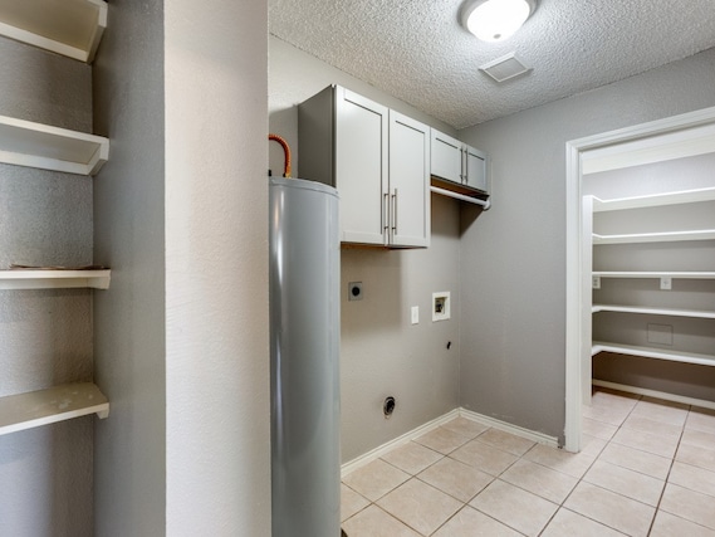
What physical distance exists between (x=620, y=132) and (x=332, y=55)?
1.88 metres

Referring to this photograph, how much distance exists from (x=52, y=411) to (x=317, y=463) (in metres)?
0.83

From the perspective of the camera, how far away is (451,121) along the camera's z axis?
9.62 feet

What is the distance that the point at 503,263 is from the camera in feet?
9.19

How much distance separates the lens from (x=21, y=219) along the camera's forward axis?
47.9 inches

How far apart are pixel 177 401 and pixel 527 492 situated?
2119 mm

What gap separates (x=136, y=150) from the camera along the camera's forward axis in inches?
36.0

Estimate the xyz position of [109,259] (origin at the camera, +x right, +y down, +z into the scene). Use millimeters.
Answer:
(-812, -29, 1156)

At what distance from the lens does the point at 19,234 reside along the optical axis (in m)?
1.21

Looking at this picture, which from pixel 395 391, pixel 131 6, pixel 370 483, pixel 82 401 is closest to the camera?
pixel 131 6

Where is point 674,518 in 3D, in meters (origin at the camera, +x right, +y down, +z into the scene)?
(1.64, 1.29, 1.79)

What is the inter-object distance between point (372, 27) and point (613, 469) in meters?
3.02

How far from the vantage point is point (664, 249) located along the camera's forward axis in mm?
3548

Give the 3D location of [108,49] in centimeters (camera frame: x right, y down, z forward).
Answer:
(-82, -72, 117)

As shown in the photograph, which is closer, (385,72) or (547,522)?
(547,522)

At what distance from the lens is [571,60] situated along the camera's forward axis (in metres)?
2.02

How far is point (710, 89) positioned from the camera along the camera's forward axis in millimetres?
1931

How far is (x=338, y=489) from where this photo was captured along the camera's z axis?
1.33m

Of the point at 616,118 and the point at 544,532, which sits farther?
the point at 616,118

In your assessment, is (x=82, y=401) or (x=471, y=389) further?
(x=471, y=389)

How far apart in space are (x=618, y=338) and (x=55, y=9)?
16.3 ft

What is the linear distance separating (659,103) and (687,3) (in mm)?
660

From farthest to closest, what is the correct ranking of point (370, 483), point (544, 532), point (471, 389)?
point (471, 389), point (370, 483), point (544, 532)
